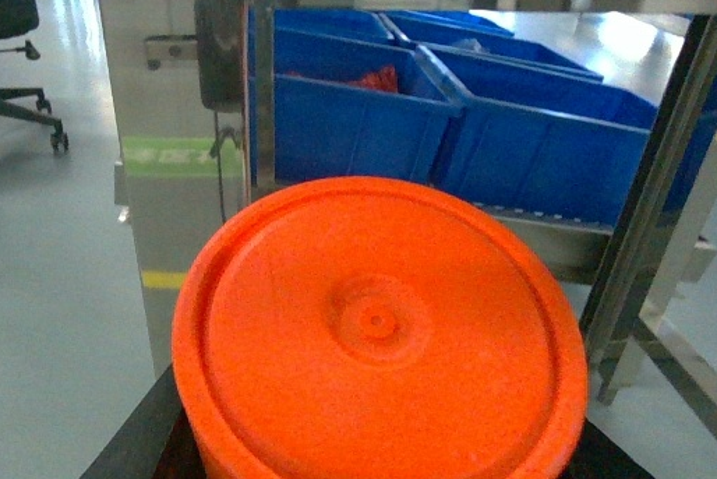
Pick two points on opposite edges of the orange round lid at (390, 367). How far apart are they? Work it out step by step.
True span ≈ 4.8 cm
Endpoints: (173, 367), (586, 367)
Apparent span = 586 - 173 = 413 px
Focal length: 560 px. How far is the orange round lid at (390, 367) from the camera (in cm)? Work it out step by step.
Distance = focal length · true span / apparent span = 560 · 4.8 / 413 = 6.5 cm
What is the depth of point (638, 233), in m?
0.823
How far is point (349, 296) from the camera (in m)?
0.068
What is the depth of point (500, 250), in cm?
7.1
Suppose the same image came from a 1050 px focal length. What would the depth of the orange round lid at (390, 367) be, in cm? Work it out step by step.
Distance = focal length · true span / apparent span = 1050 · 4.8 / 413 = 12.2 cm
